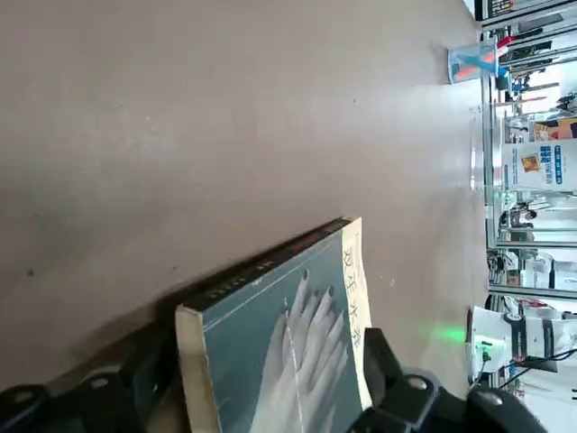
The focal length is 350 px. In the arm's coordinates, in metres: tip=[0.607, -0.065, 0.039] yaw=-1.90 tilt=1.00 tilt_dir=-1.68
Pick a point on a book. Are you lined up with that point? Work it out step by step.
Book: pixel (271, 340)
Spot straight below the gripper: (255, 331)
Error right in the picture ~ 0.016 m
Error up in the picture ~ -0.008 m
Picture right, in the arm's axes = (cos(yaw), sin(yaw)) = (cos(-1.90), sin(-1.90)) = (-0.323, -0.946)
Picture up, in the arm's axes = (-sin(yaw), cos(yaw)) = (0.946, -0.323)
Move = error right * picture right + error up * picture up = 0.016 * (-0.323, -0.946) + (-0.008) * (0.946, -0.323) = (-0.013, -0.013) m
New position = tip + move = (0.607, -0.065) + (-0.013, -0.013) = (0.594, -0.078) m
Length of the move = sqrt((-0.013)**2 + (-0.013)**2) = 0.018 m
Lined up (within 0.02 m)? 0.018 < 0.02, so yes
